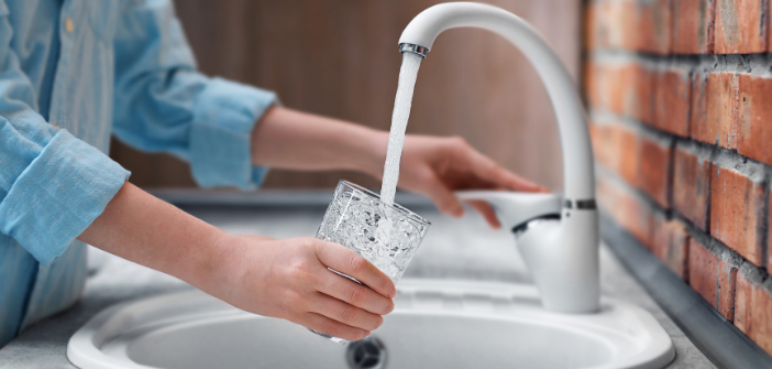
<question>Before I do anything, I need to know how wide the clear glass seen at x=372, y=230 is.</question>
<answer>8.0 cm</answer>
